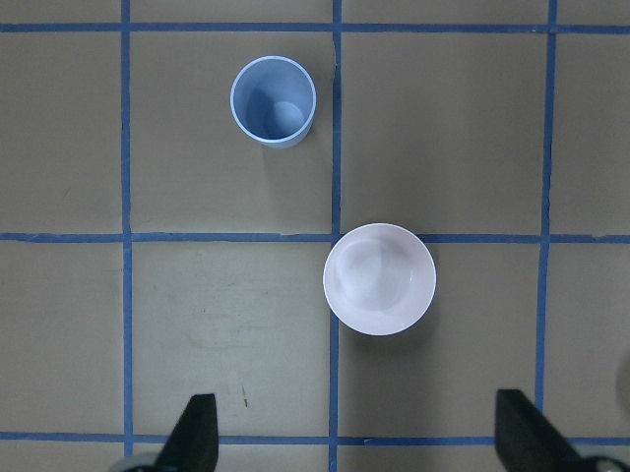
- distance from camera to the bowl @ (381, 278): 52.6 cm
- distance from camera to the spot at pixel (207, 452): 13.3 cm
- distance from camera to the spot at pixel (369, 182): 52.4 cm
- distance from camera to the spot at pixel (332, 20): 51.7 cm
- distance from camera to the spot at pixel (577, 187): 52.2 cm
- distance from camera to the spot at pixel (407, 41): 51.7 cm
